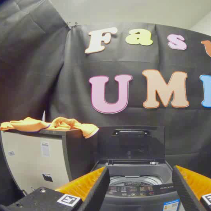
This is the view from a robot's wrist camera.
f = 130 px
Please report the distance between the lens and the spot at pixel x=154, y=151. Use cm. Approximately 63.9 cm.
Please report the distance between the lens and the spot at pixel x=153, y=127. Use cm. Approximately 65.9 cm.
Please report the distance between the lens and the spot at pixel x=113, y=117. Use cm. Approximately 91.8 cm.
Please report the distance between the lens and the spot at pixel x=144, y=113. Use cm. Approximately 87.6 cm.
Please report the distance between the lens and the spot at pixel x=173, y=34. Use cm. Approximately 97.4 cm.
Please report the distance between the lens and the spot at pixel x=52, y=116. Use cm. Approximately 101.0 cm.
